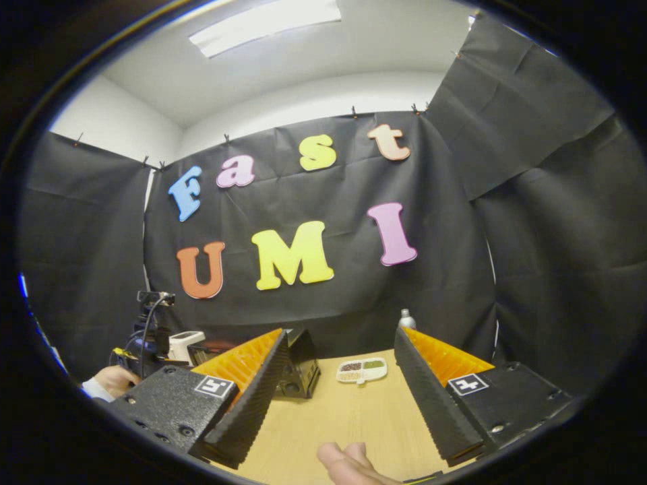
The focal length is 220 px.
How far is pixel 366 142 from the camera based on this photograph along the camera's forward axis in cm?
102.8

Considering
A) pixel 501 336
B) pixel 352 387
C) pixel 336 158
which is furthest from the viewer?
pixel 336 158

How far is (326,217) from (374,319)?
551mm

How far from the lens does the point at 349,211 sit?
0.958m

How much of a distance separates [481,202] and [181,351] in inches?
59.55

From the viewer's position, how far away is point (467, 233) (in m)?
0.820

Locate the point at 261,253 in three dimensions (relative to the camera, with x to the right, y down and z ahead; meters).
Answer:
(-0.288, 0.058, 0.987)

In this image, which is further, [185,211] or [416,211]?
[185,211]

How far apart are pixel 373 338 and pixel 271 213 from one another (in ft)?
2.613

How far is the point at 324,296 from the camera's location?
89.5cm

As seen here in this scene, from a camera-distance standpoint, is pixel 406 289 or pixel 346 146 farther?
pixel 346 146

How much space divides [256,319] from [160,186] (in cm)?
124.8

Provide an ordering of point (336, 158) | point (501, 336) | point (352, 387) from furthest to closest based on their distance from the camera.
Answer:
1. point (336, 158)
2. point (501, 336)
3. point (352, 387)

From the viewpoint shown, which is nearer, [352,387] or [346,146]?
[352,387]

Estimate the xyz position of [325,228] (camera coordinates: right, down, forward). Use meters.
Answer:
(0.007, -0.070, 0.966)

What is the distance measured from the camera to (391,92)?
55.62 inches

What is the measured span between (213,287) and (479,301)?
50.01 inches

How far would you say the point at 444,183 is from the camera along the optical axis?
2.956 ft

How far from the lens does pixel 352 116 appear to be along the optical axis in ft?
3.585

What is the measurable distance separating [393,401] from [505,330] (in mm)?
668

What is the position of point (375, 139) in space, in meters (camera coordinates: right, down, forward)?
(0.267, -0.628, 1.024)

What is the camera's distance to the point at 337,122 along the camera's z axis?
1088 mm

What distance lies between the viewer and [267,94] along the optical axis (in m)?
1.651
